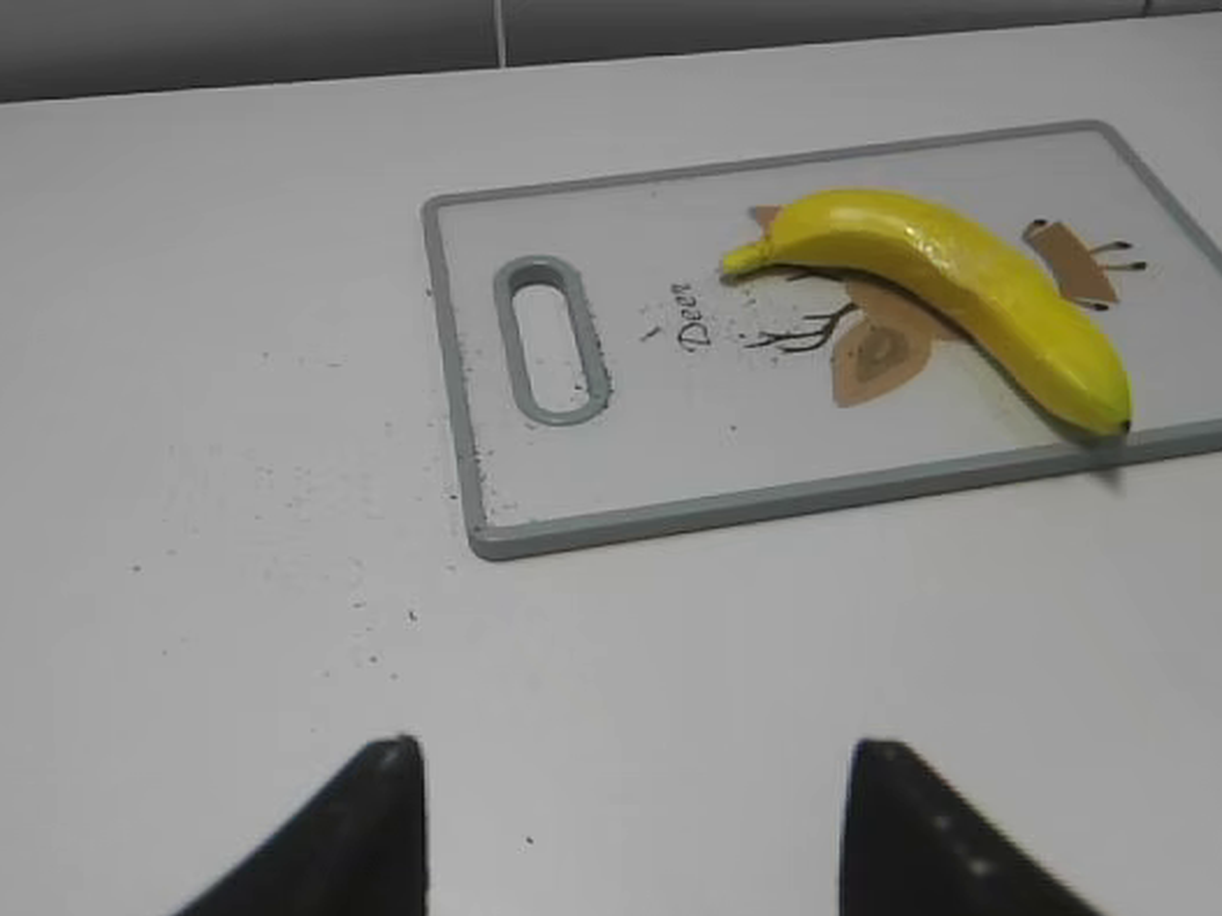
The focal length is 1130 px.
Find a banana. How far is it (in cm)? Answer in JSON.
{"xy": [919, 244], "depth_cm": 48.6}
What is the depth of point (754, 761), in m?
0.371
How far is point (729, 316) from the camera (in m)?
0.502
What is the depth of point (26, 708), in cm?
38.4
